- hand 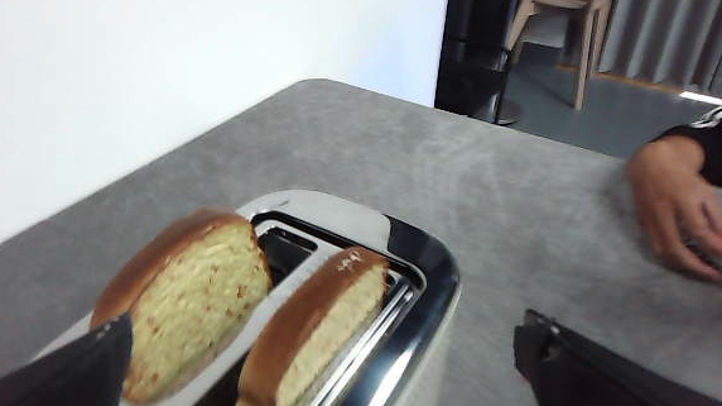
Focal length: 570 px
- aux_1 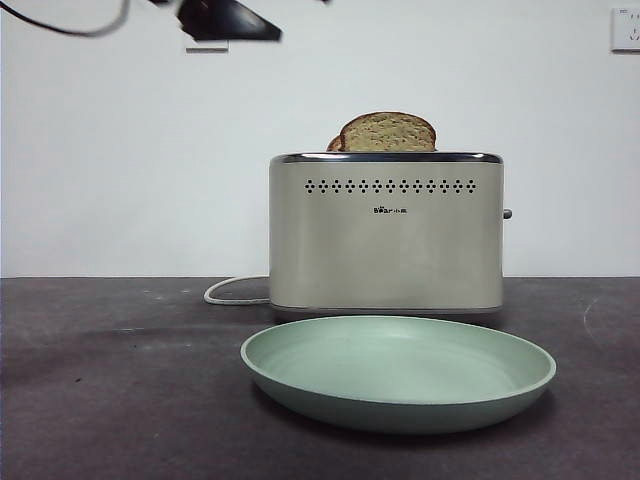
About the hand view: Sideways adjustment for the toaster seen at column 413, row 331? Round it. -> right: 4 centimeters
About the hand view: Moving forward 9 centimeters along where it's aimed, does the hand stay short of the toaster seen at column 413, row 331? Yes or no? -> yes
